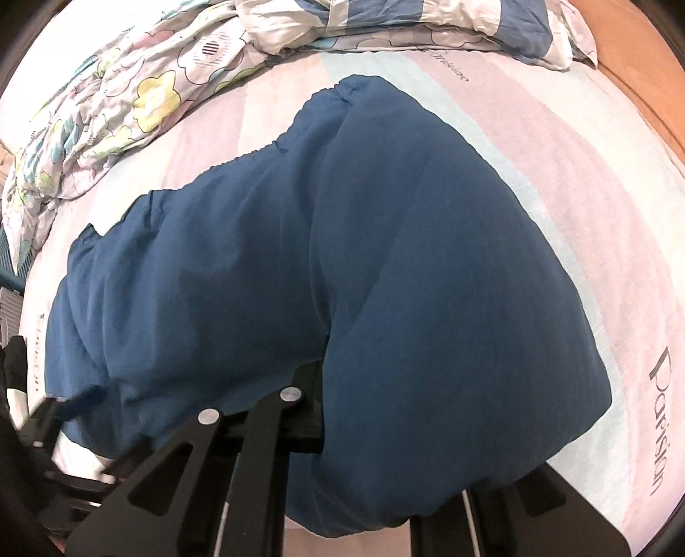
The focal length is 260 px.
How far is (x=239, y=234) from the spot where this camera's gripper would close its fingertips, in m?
0.087

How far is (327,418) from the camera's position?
75 millimetres

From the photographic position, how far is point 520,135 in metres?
0.227

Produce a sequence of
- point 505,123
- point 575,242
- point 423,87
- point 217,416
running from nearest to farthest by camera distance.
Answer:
point 217,416, point 575,242, point 505,123, point 423,87

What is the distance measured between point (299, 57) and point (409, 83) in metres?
0.260

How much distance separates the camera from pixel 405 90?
0.287 meters

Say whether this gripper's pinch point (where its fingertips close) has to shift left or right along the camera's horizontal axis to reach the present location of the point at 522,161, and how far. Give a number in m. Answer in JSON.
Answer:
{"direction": "right", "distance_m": 0.179}

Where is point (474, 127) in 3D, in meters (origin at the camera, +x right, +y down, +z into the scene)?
(0.143, -0.175, 0.241)

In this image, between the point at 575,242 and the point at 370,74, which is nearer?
the point at 575,242

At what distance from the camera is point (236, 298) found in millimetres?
131

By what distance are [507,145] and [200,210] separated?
299mm

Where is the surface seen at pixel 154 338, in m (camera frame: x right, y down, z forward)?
(-0.117, 0.035, 0.125)

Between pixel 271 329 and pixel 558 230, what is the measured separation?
23.9 centimetres

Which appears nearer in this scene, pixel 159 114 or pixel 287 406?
pixel 287 406

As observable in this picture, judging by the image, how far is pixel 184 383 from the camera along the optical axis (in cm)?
12.6

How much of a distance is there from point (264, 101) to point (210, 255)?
33.8 centimetres

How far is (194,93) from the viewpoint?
0.343m

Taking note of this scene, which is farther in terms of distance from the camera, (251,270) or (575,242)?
(575,242)

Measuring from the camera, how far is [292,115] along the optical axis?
30.2 cm

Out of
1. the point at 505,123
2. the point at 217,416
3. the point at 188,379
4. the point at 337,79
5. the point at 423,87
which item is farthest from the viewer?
the point at 337,79

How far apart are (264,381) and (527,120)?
39.1 centimetres

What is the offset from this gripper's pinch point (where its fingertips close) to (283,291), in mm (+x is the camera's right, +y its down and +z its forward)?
(-34, -31, 2)

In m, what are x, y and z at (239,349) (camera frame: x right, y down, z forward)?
(-0.059, 0.037, 0.130)

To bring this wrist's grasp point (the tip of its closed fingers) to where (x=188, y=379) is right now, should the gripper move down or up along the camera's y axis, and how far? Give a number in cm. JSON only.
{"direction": "down", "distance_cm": 2.2}

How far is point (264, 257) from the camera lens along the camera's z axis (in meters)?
0.134

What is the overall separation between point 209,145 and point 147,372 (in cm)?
33.1

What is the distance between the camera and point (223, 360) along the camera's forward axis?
0.129 metres
